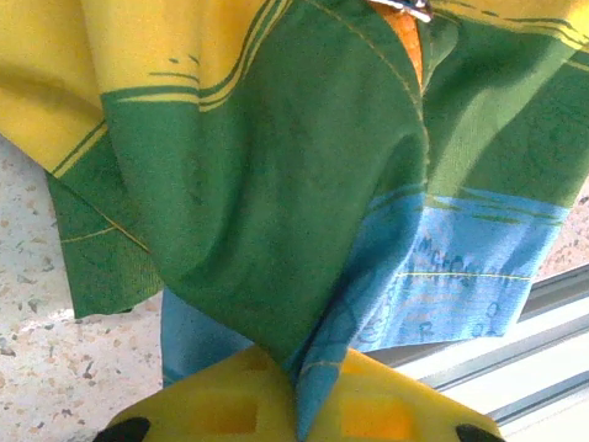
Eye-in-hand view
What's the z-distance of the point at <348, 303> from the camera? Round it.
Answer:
7 cm
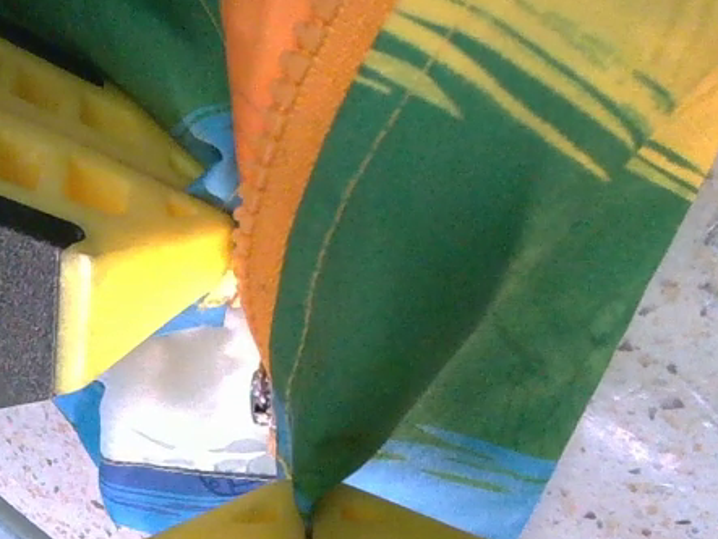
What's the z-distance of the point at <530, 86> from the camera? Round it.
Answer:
10 cm
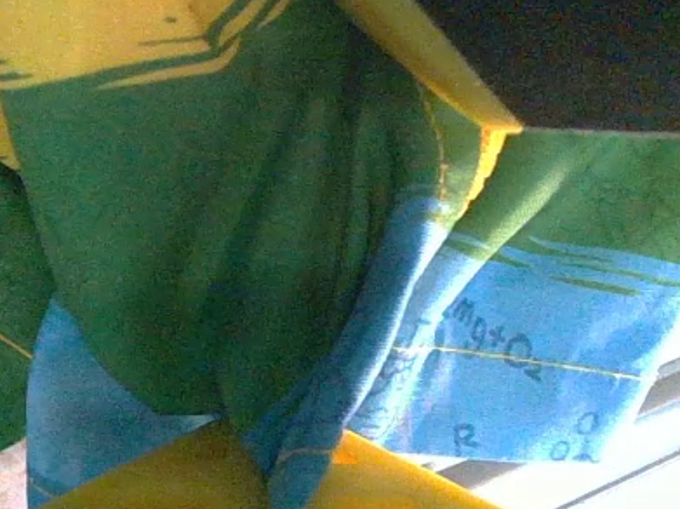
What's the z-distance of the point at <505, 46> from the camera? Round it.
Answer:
6 cm
